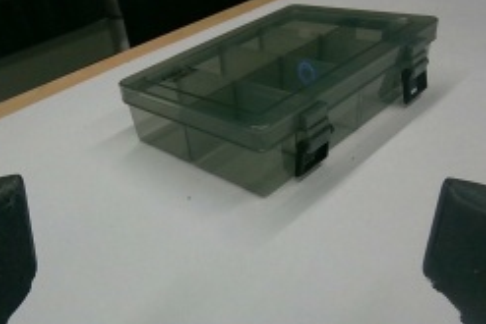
So how far is the box seen at (284, 59) from the latch seen at (315, 128)? Use millimeters. Digits only.
Answer:
89
When you look at this photo, can you tell me which of the two, the box seen at (284, 59) or the latch seen at (315, 128), is positioned farther away from the camera that took it?
Answer:
box
What would the latch seen at (315, 128) measure tip to tip? Use millimeters. Digits only.
Answer:
39
